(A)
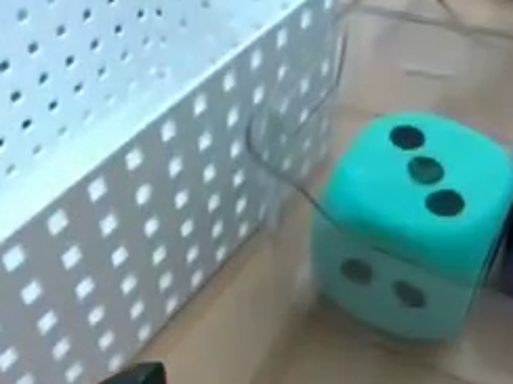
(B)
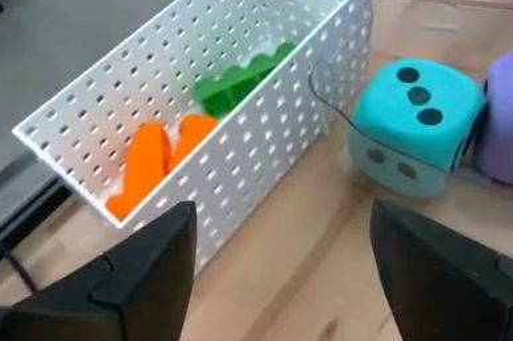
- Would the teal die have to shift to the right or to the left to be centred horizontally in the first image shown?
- Left
